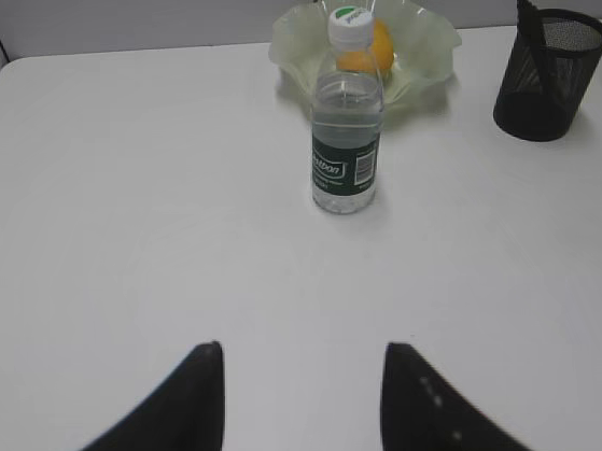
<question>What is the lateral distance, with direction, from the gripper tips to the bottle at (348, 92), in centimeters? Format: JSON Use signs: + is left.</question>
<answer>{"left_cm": -3.9}</answer>
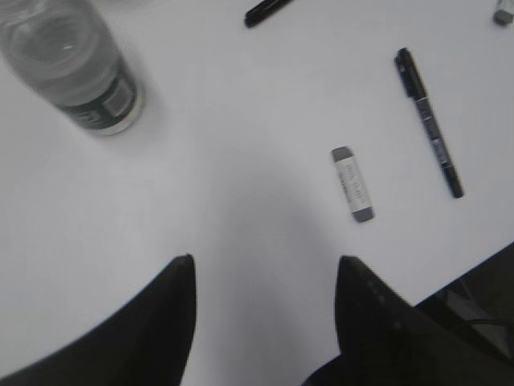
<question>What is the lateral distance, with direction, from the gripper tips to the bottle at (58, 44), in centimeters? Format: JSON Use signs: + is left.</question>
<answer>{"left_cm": 10.9}</answer>
